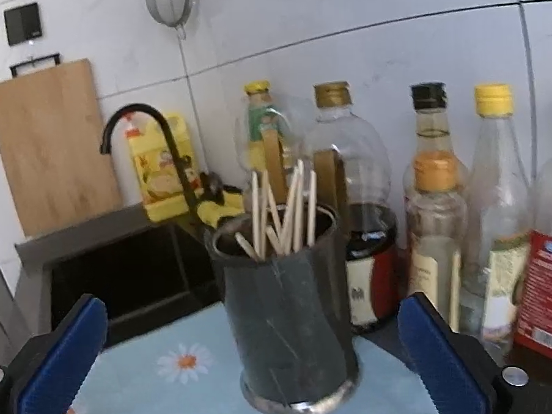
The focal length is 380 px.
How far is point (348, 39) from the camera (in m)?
0.410
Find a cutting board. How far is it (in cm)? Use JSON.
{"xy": [46, 116], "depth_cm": 75.1}
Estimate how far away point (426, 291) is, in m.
0.273
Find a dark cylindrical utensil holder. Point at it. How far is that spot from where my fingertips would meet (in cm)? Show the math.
Where the fingertips would meet: pixel (251, 297), depth: about 12.9 cm
Dark cylindrical utensil holder: pixel (287, 306), depth: about 25.7 cm
Forward = object depth - fingertip depth = 25.7 - 12.9 = 12.8 cm
Right of the fingertips: about 2.7 cm
Down from the fingertips: about 4.3 cm
Distance = sqrt(forward^2 + right^2 + down^2) = sqrt(12.8^2 + 2.7^2 + 4.3^2) = 13.8 cm
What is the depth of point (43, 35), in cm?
72.6
